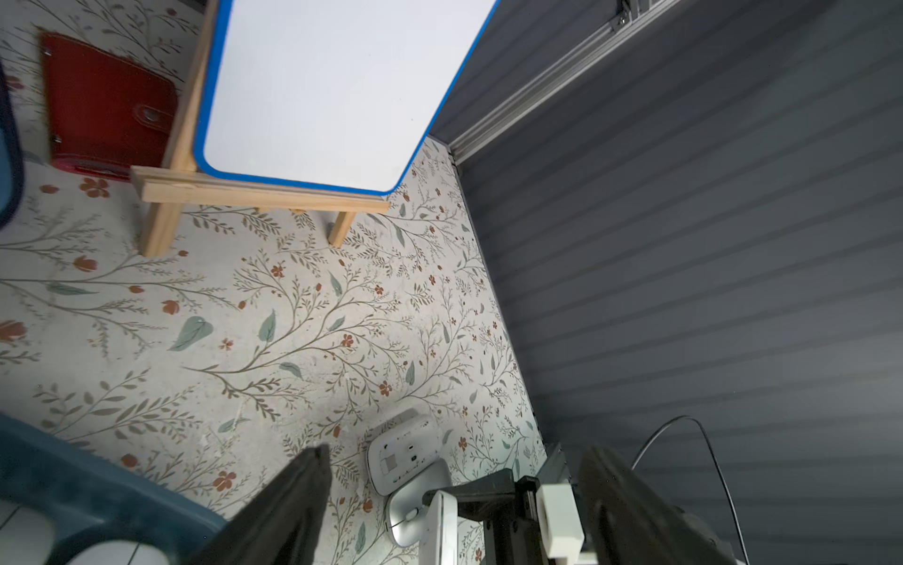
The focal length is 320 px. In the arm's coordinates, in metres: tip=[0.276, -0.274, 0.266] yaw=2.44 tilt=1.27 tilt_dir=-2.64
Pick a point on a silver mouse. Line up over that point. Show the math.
Silver mouse: pixel (403, 520)
Spot straight below the gripper: (189, 503)
Error right in the picture ≈ 0.197 m
Error up in the picture ≈ -0.007 m
Picture right, in the arm's axes = (cos(yaw), sin(yaw)) = (cos(2.44), sin(2.44)) = (-0.764, 0.645)
Picture up, in the arm's axes = (-sin(yaw), cos(yaw)) = (-0.645, -0.764)
Move = error right × picture right + error up × picture up = 0.197 × (-0.764, 0.645) + (-0.007) × (-0.645, -0.764) = (-0.146, 0.132) m
Goal = tip + move = (0.276, -0.274) + (-0.146, 0.132) = (0.130, -0.142) m
Length of the move = √((-0.146)² + 0.132²) = 0.197 m
Lined up already (within 0.02 m)? 0.197 ≥ 0.02, so no
